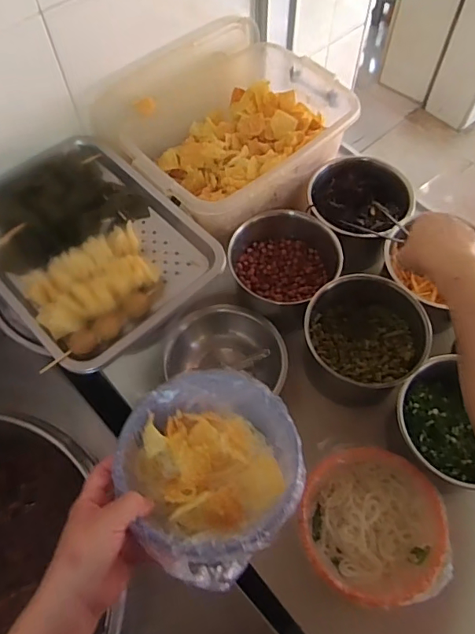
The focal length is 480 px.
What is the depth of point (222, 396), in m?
0.467
